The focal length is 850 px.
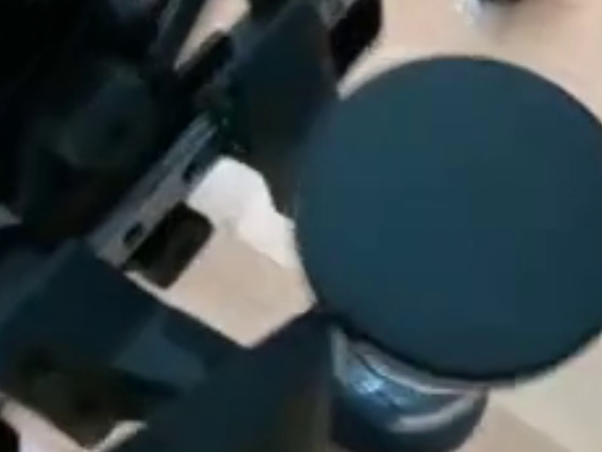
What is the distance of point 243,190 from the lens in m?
0.547

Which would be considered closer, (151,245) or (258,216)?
(151,245)

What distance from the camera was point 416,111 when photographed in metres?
0.108

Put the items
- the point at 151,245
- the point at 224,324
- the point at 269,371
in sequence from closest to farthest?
the point at 269,371, the point at 151,245, the point at 224,324

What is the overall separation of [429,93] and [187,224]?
12.1 centimetres

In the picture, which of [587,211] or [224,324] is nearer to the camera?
[587,211]

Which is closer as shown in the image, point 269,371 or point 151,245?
point 269,371

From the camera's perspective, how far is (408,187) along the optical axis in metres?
0.104

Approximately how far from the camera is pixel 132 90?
19.0cm

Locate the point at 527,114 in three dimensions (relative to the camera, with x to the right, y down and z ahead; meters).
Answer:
(0.029, -0.014, 0.106)

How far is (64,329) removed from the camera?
6.58 inches

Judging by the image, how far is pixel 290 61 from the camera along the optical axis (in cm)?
19.2

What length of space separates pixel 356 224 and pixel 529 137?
2.5 cm

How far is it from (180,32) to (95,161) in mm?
541

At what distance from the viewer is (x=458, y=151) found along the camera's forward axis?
105 mm

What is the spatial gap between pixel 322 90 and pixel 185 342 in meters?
0.066

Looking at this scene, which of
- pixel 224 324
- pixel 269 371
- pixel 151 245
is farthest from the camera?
pixel 224 324

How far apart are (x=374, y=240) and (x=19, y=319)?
89mm

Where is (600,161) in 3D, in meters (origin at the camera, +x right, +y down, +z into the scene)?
(0.038, -0.008, 0.103)

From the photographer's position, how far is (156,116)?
7.66 inches

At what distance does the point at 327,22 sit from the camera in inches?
8.41

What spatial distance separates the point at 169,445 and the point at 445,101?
0.058m

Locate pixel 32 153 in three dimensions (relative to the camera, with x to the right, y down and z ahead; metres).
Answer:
(-0.054, -0.015, 0.180)
